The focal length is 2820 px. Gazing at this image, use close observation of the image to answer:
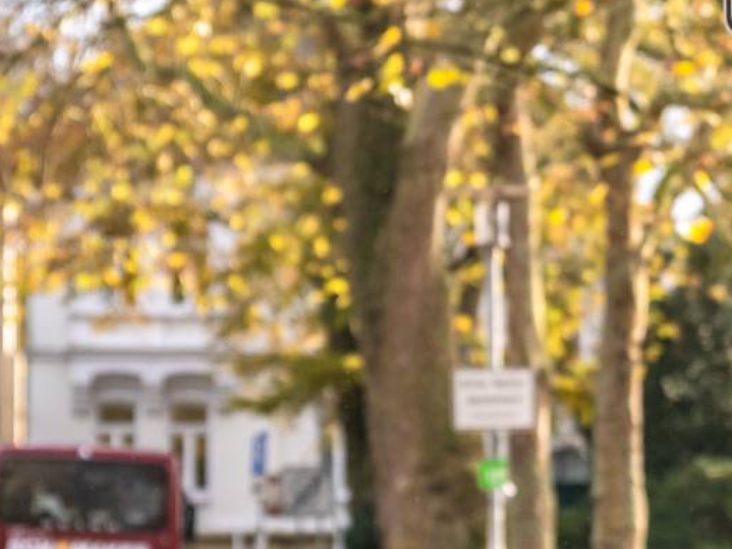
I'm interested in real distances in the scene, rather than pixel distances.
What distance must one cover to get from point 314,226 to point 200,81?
22.5 ft

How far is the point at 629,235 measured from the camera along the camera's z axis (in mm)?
21064

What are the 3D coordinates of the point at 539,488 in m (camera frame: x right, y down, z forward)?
(1.47, 1.81, 23.91)

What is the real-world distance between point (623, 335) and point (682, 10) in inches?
110

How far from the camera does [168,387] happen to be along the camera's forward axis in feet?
237

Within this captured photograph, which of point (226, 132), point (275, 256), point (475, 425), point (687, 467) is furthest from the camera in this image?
point (687, 467)

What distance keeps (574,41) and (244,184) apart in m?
8.32

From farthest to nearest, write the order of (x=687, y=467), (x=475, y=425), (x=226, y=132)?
(x=687, y=467) → (x=226, y=132) → (x=475, y=425)

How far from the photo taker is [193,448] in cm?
7238

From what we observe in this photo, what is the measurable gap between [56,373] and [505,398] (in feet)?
177

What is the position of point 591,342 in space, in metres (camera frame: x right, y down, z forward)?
(4.07, 1.23, 50.78)

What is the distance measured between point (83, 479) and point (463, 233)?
6062 millimetres

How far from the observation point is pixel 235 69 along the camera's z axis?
26064 mm

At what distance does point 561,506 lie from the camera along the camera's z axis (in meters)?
50.7

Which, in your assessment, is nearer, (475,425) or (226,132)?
(475,425)

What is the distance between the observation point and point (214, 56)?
25.3 metres

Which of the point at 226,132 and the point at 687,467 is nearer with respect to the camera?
the point at 226,132

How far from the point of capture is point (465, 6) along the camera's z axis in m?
19.8

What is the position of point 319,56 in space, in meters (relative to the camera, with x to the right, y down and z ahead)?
(-0.37, -1.74, 22.50)

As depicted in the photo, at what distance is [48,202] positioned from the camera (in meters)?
24.7

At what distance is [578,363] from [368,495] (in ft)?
19.2

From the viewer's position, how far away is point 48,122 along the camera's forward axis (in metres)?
22.3
